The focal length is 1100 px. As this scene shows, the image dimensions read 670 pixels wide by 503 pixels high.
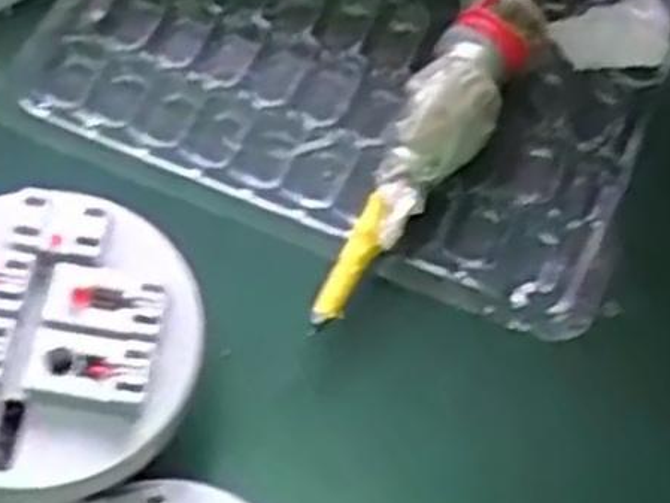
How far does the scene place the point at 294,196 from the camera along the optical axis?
16.76 inches

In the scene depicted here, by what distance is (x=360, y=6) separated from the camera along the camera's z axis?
477 mm

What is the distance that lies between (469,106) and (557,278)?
0.072m

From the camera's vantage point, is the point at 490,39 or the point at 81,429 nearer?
the point at 81,429

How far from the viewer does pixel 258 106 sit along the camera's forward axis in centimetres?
45.2

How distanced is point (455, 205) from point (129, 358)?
14.9 cm

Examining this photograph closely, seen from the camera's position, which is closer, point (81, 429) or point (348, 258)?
point (81, 429)

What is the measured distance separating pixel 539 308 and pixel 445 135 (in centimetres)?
7.3

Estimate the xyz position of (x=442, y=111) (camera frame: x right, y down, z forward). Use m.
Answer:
(0.040, -0.052, 0.412)

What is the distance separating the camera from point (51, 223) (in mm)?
364

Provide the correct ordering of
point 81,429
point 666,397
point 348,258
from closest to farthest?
point 81,429, point 348,258, point 666,397

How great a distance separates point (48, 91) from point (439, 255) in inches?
6.87

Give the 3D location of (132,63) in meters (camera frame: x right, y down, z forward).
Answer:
(-0.084, -0.078, 0.462)

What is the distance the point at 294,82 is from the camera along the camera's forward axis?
458 mm

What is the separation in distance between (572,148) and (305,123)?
4.20 inches

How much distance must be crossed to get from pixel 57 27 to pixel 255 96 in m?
0.094

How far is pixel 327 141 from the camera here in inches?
17.59

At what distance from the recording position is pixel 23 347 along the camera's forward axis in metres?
0.344

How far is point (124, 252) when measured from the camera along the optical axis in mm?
362

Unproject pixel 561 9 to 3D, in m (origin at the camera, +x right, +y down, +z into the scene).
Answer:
(0.097, -0.103, 0.480)

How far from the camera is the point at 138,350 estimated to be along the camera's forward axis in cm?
34.6

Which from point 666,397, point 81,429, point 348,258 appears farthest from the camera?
point 666,397

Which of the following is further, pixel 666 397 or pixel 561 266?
pixel 666 397
